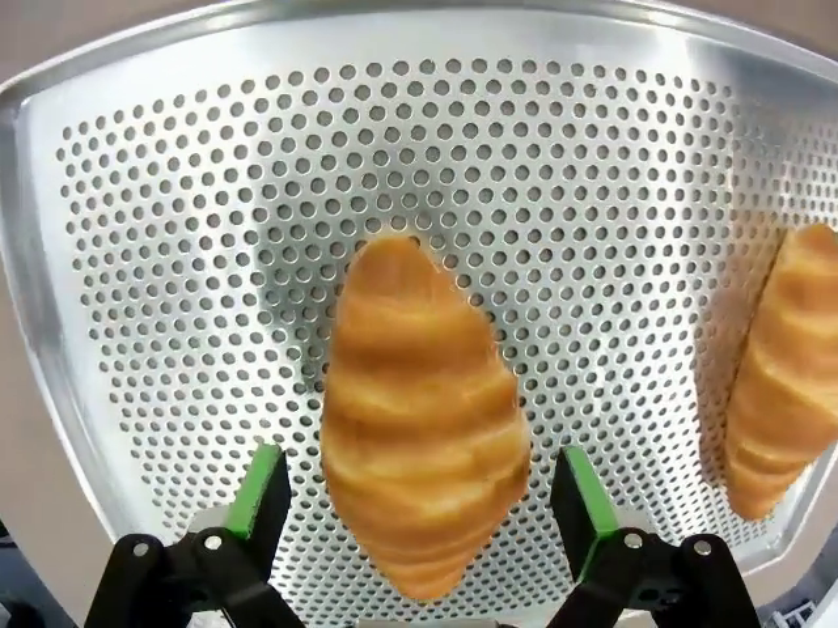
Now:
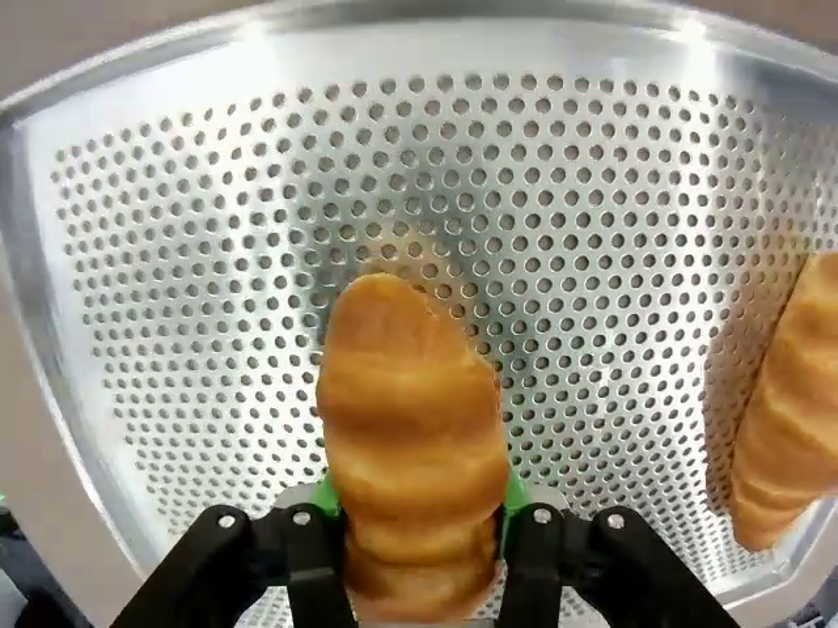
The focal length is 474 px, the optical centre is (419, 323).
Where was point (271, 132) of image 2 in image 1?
[263, 113]
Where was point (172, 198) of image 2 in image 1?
[162, 176]
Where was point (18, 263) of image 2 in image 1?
[6, 247]
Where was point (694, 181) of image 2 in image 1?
[663, 157]
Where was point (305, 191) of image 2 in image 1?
[293, 167]
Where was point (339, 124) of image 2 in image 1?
[327, 105]
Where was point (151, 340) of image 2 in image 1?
[137, 321]
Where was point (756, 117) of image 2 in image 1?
[718, 98]
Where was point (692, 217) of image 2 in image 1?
[662, 190]
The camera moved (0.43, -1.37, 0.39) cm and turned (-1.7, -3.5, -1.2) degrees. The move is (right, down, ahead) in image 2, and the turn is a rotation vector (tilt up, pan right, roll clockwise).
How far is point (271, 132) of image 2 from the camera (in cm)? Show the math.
In image 1: (263, 113)
Lens distortion: too large to triangulate
Depth ~ 12.8 cm
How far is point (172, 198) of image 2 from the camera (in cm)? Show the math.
In image 1: (162, 176)
Lens distortion: too large to triangulate
Depth ~ 13.5 cm
